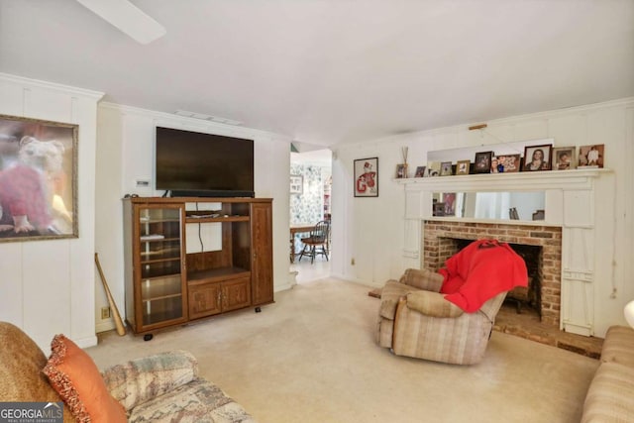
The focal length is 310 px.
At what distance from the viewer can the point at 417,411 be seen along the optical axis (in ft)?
6.59

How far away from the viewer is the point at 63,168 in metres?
2.75

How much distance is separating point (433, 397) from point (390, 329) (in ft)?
2.08

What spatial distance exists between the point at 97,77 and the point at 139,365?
7.47 feet

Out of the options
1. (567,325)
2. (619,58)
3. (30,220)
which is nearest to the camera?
(619,58)

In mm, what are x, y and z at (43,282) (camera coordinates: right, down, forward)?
(-2371, 618, 2674)

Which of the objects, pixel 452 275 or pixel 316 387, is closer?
pixel 316 387

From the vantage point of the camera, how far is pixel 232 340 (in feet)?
9.93

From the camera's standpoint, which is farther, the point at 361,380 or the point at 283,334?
the point at 283,334

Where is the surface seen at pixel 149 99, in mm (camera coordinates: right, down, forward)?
(-1661, -1107, 3055)

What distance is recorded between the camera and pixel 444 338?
252 centimetres

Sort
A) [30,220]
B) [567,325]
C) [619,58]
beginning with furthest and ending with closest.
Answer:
1. [567,325]
2. [30,220]
3. [619,58]

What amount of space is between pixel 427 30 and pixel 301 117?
200 centimetres

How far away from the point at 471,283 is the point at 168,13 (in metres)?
2.80

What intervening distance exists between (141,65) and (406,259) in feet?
12.6

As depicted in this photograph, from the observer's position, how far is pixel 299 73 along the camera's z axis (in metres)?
2.40

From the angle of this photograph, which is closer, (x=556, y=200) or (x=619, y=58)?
(x=619, y=58)

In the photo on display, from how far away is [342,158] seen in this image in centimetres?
538

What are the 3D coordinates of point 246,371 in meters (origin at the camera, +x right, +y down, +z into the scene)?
(-0.57, 1.28, 2.47)

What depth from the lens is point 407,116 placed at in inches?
140

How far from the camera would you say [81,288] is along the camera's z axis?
286 centimetres

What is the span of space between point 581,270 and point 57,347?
4.13 meters

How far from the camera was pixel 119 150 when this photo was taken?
3312mm
